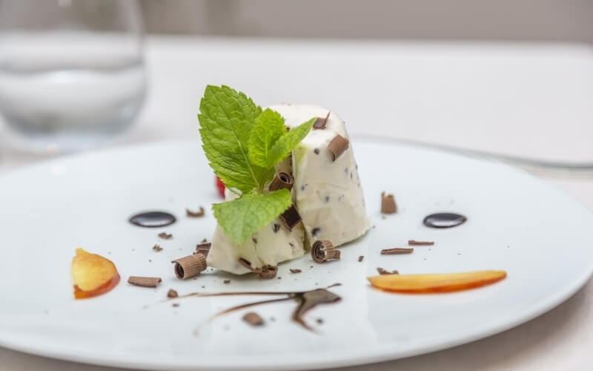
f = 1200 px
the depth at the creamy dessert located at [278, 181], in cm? It's roughly 49.0 centimetres from the lens.
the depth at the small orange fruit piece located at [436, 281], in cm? It's roughly 44.8 centimetres from the lens.
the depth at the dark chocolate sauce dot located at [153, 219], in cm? It's roughly 54.5 centimetres from the lens.
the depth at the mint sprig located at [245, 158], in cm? It's roughly 50.0 centimetres from the lens.
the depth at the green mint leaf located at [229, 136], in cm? It's roughly 50.5 centimetres from the lens.
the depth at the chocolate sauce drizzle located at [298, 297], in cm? It's roughly 44.7 centimetres from the lens.
